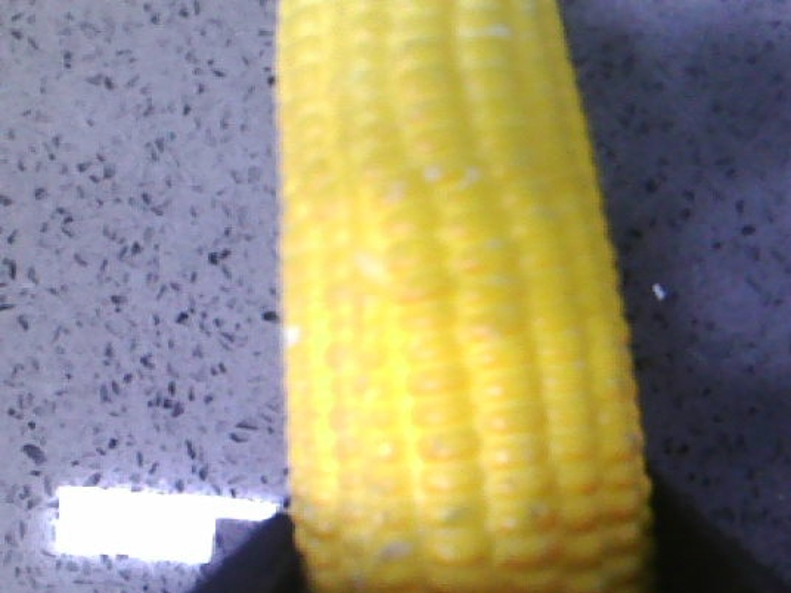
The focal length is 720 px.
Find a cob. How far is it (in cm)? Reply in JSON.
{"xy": [459, 400], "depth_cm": 7.9}
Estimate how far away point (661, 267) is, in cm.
13.1
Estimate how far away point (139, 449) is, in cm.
13.2
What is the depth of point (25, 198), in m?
0.133
